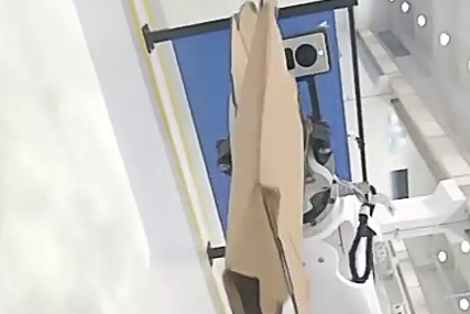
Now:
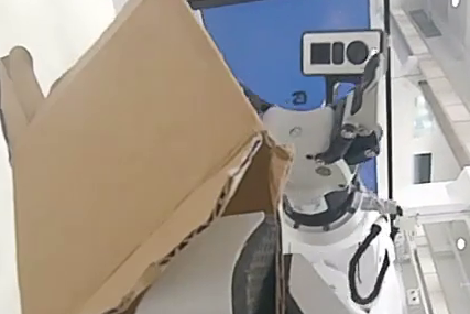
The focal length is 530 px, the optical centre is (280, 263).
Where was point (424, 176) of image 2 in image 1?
[402, 192]
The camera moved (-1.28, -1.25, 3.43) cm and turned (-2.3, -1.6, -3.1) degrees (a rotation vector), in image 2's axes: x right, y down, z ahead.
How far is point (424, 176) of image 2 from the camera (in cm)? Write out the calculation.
Same point in image 1: (402, 192)
Lens distortion: small
Corrected for the turn = (402, 192) rotated by (2.3, 1.6, 3.1) degrees = (423, 177)
Disparity in x = 423 - 424 = -1 px, too small to triangulate
Depth by eye ≈ 712.2 cm
